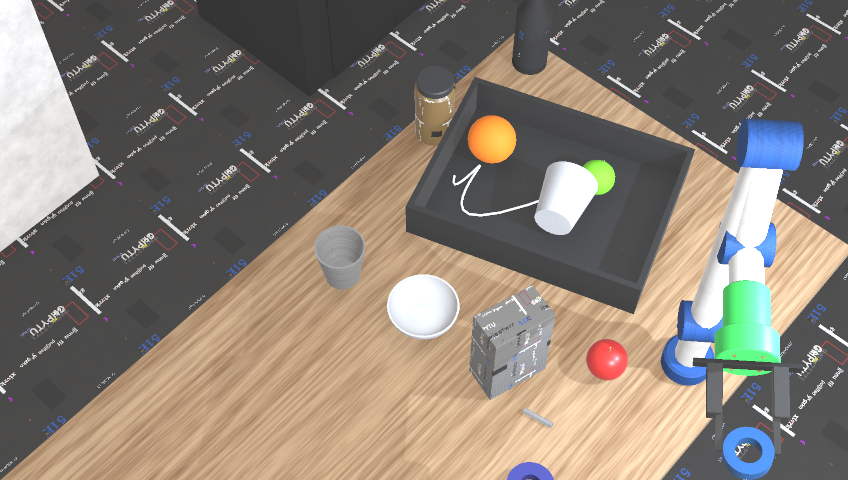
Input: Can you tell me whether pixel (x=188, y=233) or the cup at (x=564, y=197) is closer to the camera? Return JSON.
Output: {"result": "cup at (x=564, y=197)"}
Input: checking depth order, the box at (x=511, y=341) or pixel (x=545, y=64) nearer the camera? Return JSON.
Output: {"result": "box at (x=511, y=341)"}
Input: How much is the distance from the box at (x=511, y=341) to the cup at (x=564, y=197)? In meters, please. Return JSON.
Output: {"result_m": 0.33}
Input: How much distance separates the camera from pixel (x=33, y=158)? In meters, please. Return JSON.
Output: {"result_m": 2.93}
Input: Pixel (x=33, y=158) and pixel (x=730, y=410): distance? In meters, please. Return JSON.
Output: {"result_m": 1.80}
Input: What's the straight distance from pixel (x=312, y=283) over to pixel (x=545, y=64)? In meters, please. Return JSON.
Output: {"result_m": 0.61}
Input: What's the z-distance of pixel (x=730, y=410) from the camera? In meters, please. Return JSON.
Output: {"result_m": 2.81}
